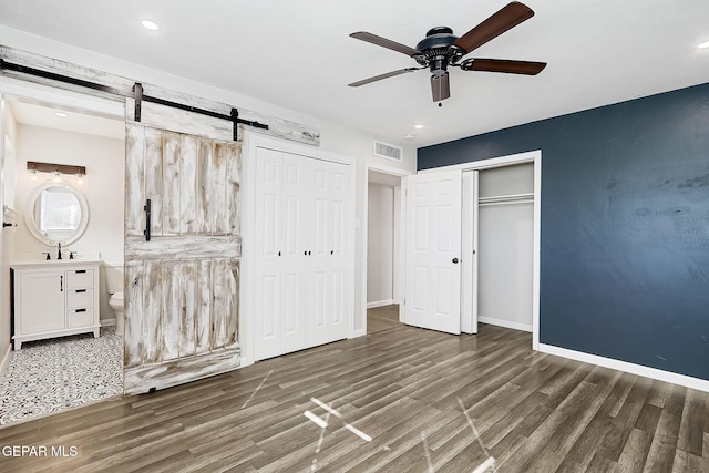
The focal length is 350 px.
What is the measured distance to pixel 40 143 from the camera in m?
4.55

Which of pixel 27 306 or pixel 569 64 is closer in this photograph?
pixel 569 64

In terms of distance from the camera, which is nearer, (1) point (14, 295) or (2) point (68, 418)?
(2) point (68, 418)

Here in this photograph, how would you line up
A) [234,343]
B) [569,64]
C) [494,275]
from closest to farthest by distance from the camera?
[569,64] < [234,343] < [494,275]

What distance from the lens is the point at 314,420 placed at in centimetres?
252

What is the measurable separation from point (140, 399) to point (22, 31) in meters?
2.80

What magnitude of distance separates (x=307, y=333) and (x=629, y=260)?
3473mm

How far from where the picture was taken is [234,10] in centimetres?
219

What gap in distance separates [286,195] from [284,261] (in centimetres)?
73

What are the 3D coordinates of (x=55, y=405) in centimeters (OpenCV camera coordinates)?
(-224, 127, 265)

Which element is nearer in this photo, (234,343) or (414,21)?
(414,21)

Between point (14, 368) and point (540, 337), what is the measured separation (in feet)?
18.0

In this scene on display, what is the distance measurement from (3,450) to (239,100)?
3.14 meters

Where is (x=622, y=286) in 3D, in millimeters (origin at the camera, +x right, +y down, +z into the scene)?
(2720, 507, 3590)

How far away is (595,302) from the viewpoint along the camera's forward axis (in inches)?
148

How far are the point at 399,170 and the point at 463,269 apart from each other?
1705 mm

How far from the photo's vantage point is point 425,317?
16.7 feet

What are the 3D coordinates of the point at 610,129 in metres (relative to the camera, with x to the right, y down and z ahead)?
(2.67, -1.12, 3.67)

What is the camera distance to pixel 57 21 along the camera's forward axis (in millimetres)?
2330

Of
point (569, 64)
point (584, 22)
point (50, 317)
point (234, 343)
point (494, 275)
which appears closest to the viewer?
point (584, 22)

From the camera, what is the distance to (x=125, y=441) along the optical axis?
223 centimetres

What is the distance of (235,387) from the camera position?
3.06 metres

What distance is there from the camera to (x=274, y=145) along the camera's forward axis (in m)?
3.78
